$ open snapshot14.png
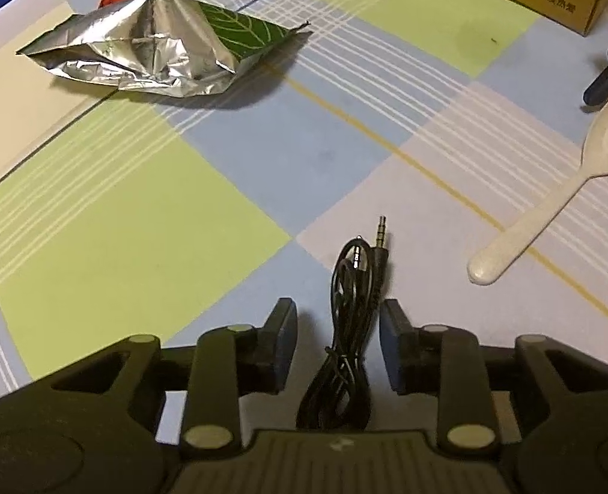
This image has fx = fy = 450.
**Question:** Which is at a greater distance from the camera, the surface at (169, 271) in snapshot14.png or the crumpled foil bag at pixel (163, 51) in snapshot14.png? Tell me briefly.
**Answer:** It would be the crumpled foil bag at pixel (163, 51) in snapshot14.png.

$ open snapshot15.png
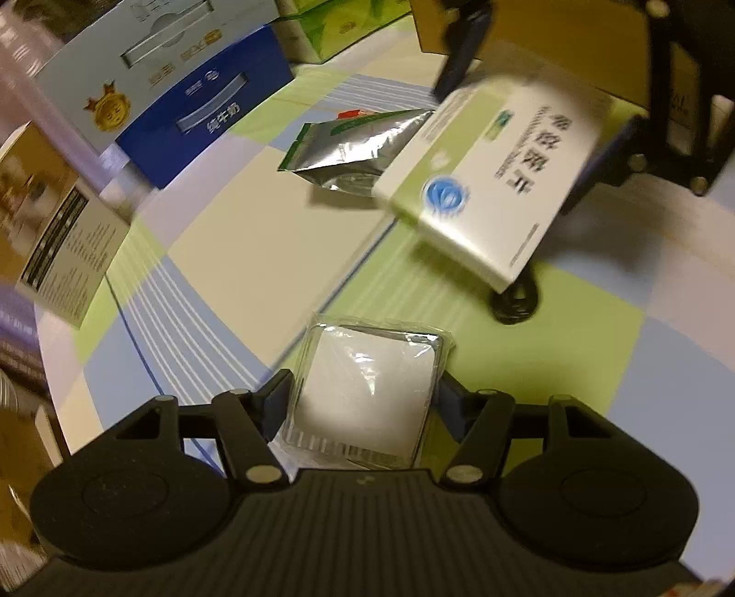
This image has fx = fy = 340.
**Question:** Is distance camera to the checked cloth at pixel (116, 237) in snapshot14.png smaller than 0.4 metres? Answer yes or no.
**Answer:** yes

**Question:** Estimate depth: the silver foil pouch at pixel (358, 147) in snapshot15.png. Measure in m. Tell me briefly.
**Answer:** Roughly 0.205 metres.

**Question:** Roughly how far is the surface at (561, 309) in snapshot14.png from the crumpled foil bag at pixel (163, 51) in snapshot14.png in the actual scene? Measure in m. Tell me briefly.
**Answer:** Roughly 0.257 metres in a straight line.

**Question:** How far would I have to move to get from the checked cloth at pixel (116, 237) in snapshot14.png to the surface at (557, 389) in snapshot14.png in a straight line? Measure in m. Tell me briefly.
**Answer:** Around 0.211 metres.

